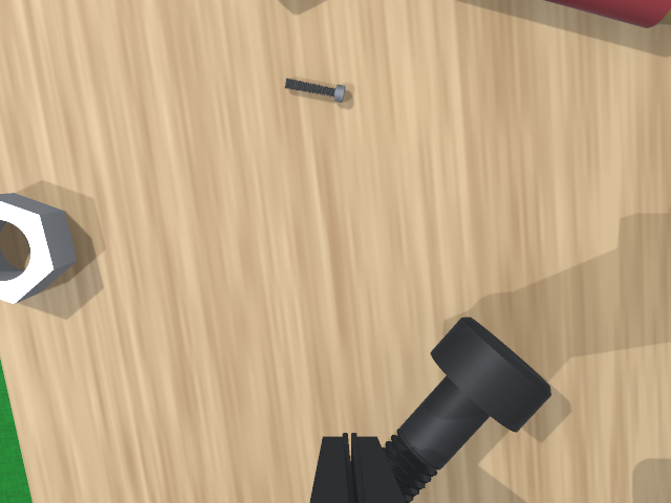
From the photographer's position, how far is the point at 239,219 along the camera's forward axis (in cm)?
15.4

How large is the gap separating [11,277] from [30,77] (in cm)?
5.6

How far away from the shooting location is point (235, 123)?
0.490ft

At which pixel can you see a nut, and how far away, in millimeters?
(43, 243), 140 millimeters

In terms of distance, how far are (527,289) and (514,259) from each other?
10mm

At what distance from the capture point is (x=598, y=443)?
0.17 m

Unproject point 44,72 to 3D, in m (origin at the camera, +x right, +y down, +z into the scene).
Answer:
(-0.080, -0.049, 0.147)

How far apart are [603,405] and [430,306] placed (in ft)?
0.21

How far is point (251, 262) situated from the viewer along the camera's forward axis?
15.6 centimetres

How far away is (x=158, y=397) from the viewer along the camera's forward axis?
162 millimetres

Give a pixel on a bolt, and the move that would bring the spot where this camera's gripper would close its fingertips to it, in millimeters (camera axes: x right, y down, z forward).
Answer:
[455, 412], offset (29, -4, 25)

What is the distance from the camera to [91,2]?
0.14 m

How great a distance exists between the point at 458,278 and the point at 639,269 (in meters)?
0.05

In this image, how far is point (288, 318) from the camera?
0.520 ft

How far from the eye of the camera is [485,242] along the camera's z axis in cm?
15.6

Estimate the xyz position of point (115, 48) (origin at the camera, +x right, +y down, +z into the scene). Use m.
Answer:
(-0.060, -0.056, 0.146)
